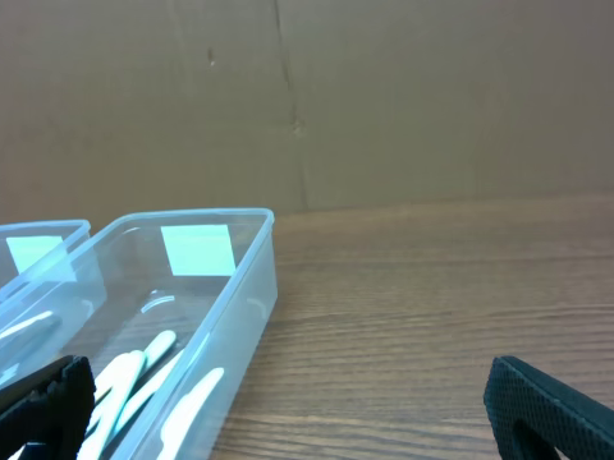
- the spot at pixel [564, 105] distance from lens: 53.3 cm
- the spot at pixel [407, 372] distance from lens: 33.6 cm
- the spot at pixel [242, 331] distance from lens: 33.0 cm
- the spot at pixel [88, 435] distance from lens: 30.2 cm
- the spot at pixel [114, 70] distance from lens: 57.5 cm
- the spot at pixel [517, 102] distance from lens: 53.8 cm
